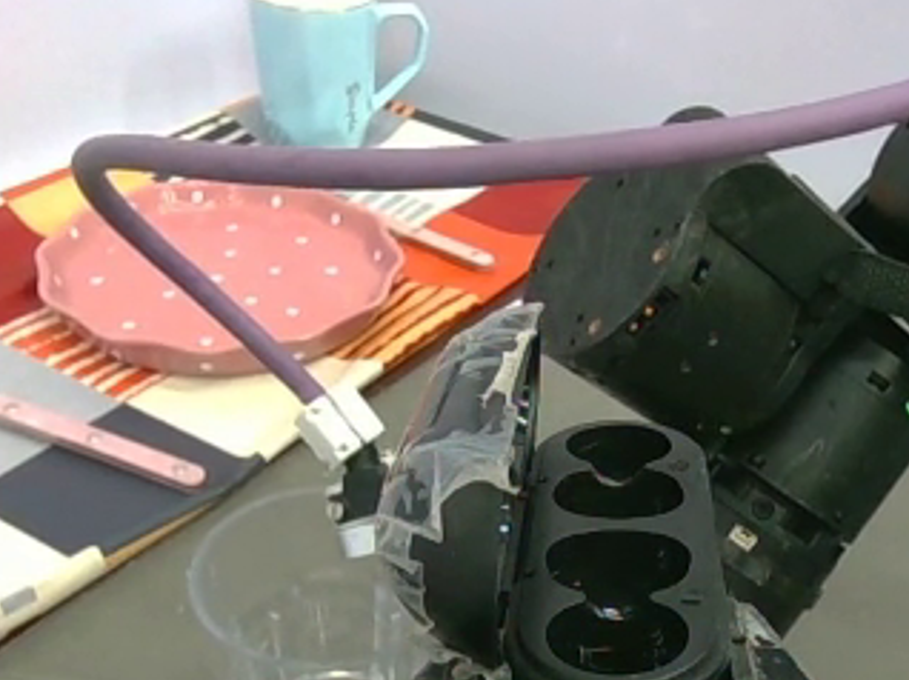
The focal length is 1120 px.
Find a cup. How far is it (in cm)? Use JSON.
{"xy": [315, 18], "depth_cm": 71.0}
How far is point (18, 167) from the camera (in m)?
0.732
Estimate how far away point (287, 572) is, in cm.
39.6
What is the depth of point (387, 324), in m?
0.625
